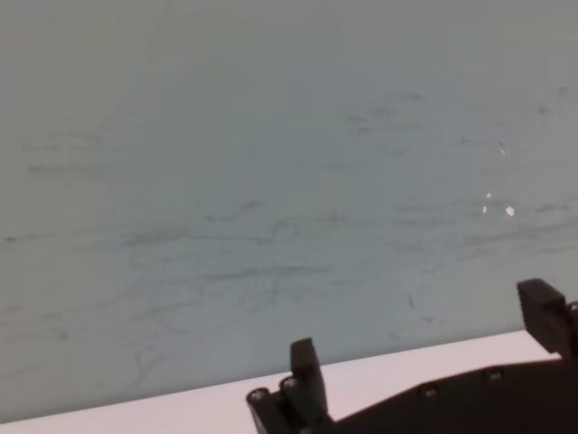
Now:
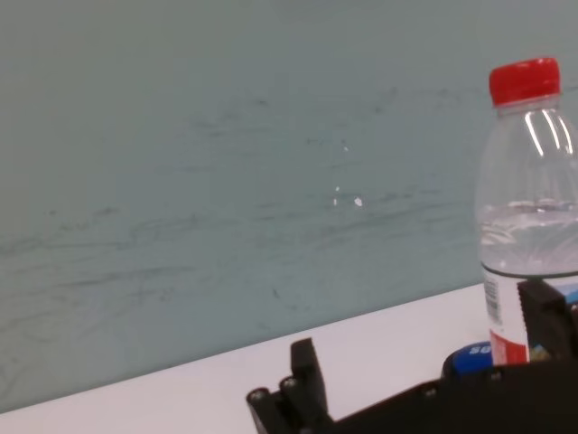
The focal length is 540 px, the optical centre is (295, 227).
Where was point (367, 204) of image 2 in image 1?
[518, 214]
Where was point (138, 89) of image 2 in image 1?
[291, 80]
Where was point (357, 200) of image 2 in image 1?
[508, 209]
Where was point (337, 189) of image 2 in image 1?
[488, 196]
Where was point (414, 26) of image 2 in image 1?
out of view
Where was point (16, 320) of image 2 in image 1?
[154, 309]
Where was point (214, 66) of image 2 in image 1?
[370, 57]
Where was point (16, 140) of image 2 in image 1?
[169, 127]
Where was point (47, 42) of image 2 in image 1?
[206, 26]
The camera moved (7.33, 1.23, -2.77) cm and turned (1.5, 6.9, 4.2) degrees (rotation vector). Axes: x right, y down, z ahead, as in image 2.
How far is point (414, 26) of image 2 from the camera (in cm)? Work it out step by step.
Match in image 1: out of view, so can't triangulate
Estimated depth ≈ 56.8 cm
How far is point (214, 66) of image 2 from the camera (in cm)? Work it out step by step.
Match in image 1: (370, 57)
Lens distortion: small
With the camera's turn undone = (370, 57) rotated by (-1.5, -6.9, -4.2) degrees = (292, 71)
Parallax in x = 292 − 214 = 78 px
Pixels from centre = 292 − 295 = -3 px
Depth = (focal length × move right − pixels from centre × move ahead) / parallax = (540 × 7.33 − (-3) × (-2.77)) / 78 = (3958.2 − 8.31) / 78 = 3949.89 / 78 = 50.6 cm
